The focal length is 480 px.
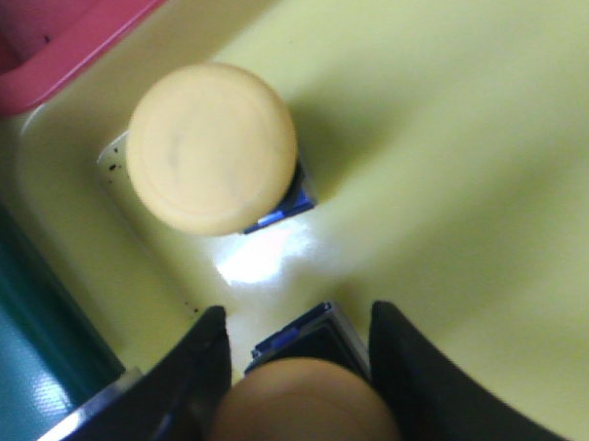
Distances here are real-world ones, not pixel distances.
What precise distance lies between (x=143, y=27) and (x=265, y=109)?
7.6cm

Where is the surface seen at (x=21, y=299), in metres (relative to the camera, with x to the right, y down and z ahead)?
(-0.069, 0.020, 0.123)

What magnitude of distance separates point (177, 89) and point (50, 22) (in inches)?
4.71

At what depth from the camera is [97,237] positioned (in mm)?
169

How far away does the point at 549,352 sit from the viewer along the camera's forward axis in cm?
16.8

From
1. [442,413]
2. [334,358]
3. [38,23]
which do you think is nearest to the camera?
[442,413]

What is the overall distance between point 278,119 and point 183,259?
0.312 feet

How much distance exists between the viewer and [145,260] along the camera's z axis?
0.599ft

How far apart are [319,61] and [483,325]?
111 mm

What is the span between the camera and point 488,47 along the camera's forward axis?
16.9 centimetres

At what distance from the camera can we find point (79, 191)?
0.575ft

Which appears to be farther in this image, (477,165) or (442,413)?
(477,165)

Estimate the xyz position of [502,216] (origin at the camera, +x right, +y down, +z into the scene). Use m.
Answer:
(0.073, -0.002, 0.169)

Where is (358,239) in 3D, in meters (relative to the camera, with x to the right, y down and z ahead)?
(0.024, 0.007, 0.176)

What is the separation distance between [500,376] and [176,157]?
136mm

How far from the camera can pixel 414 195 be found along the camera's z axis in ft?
0.568

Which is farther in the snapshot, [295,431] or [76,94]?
[76,94]

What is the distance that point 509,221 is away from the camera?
0.169 m

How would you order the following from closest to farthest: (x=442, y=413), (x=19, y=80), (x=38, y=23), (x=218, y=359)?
(x=442, y=413) < (x=218, y=359) < (x=19, y=80) < (x=38, y=23)

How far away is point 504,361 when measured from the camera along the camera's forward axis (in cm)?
17.0

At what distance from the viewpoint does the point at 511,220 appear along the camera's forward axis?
0.169 m

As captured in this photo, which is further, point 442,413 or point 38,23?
point 38,23

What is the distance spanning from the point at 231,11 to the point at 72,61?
0.184 feet
